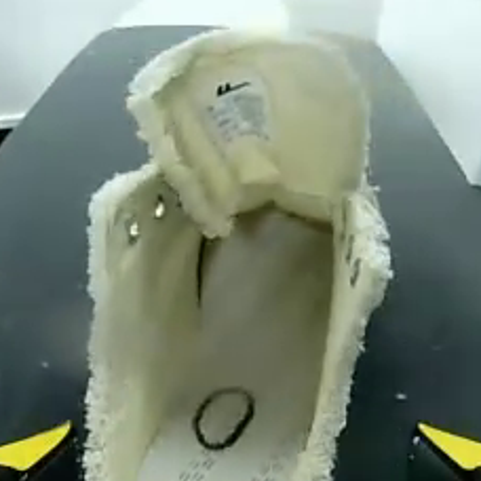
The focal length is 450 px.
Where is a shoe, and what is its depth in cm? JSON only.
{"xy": [239, 268], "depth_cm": 24.4}
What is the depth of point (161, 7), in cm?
122.9
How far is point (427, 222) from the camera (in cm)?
30.0
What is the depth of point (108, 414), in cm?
13.3
